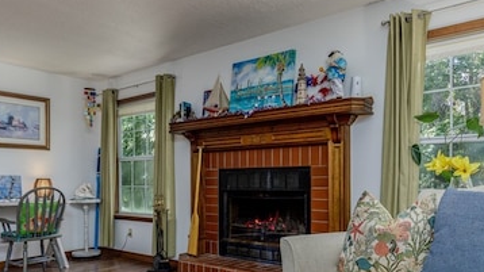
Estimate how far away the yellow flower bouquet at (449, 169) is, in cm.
252.1
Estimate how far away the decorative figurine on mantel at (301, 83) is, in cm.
352.7
